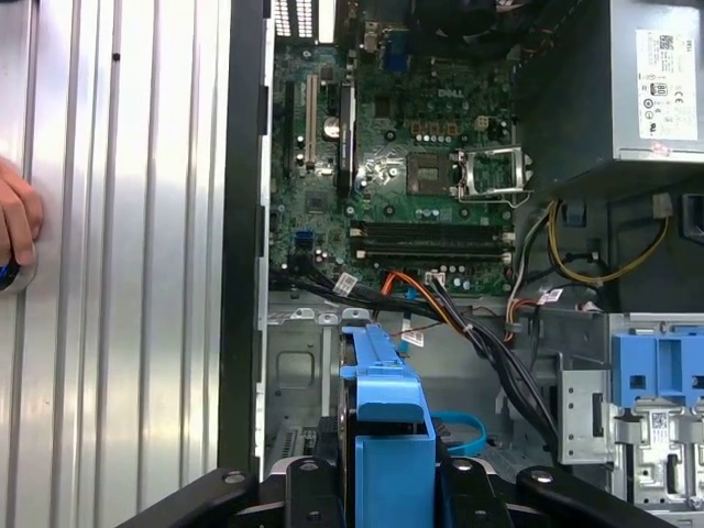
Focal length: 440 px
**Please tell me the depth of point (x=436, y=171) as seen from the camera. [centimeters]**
43.3

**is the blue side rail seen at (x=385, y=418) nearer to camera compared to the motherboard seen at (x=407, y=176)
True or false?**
true

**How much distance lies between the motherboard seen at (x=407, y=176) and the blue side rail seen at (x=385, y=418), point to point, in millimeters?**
341

